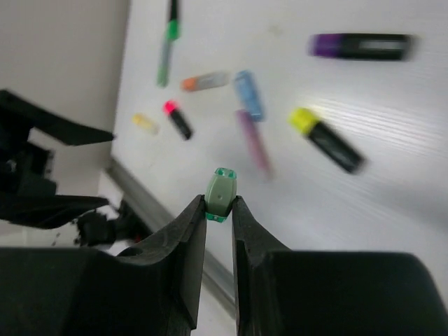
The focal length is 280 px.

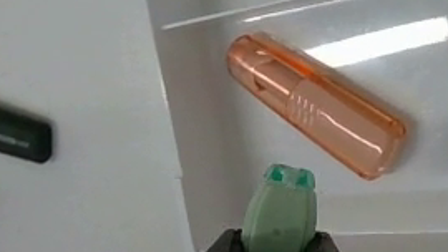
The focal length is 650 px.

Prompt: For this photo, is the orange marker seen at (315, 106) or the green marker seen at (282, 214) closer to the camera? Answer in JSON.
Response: {"answer": "green marker"}

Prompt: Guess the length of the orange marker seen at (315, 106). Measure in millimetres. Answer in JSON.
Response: {"answer_mm": 86}

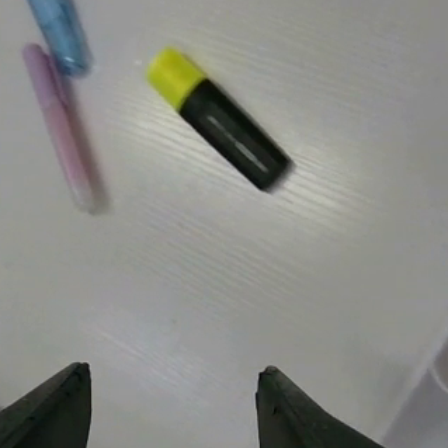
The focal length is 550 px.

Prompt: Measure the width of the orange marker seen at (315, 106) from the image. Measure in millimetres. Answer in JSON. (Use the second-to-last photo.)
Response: {"answer_mm": 28}

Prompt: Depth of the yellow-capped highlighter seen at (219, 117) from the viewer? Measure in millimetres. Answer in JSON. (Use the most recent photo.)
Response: {"answer_mm": 321}

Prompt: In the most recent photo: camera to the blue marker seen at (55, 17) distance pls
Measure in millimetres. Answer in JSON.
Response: {"answer_mm": 366}

